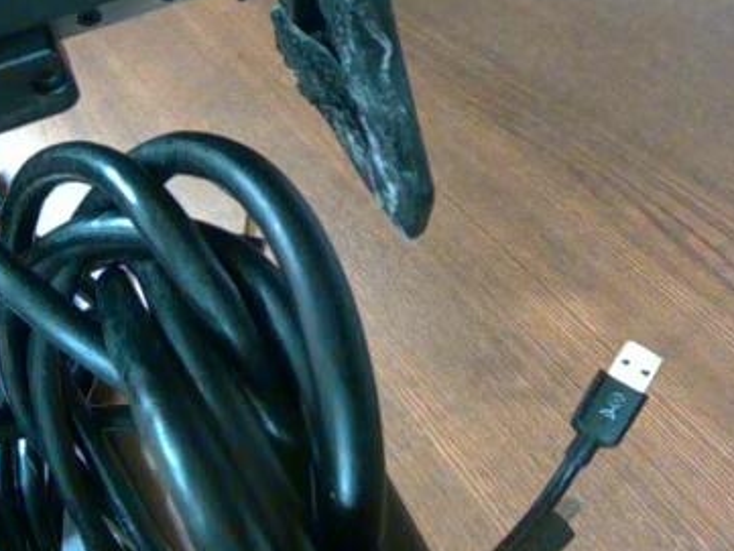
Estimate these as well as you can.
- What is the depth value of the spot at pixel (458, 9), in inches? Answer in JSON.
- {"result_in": 20.2}
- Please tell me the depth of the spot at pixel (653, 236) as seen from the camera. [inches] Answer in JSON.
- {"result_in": 15.2}
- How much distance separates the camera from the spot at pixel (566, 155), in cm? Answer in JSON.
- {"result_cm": 42.6}
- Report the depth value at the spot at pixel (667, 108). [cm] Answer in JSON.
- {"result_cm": 42.3}
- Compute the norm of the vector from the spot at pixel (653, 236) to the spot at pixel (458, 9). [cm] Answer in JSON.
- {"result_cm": 24.4}
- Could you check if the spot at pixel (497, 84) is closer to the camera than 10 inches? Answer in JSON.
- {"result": false}
